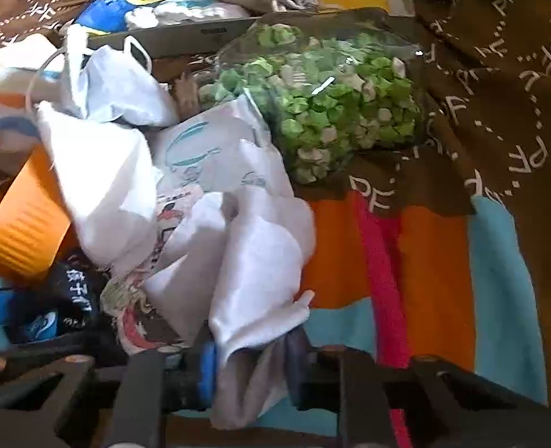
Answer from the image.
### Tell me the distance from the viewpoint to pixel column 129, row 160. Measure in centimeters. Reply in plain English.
The distance between the lens and pixel column 129, row 160 is 22.5 cm.

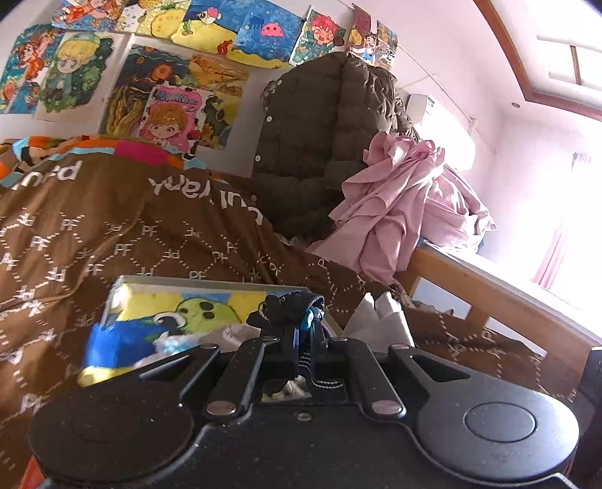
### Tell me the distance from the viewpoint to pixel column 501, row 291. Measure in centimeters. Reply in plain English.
The distance between the lens and pixel column 501, row 291 is 44.9 cm.

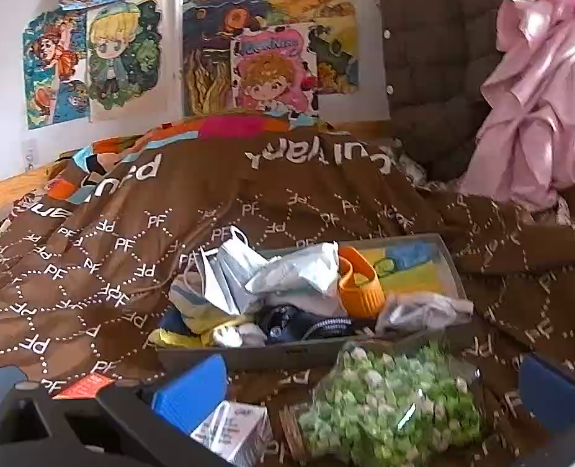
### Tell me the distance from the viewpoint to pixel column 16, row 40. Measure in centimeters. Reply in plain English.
The distance between the lens and pixel column 16, row 40 is 128.8 cm.

